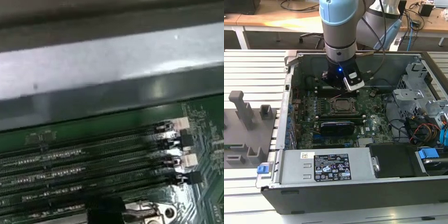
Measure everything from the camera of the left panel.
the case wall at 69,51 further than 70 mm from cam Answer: no
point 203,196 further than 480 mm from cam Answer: no
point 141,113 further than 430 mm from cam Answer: no
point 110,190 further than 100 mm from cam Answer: yes
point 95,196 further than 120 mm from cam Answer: yes
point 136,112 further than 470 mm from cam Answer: no
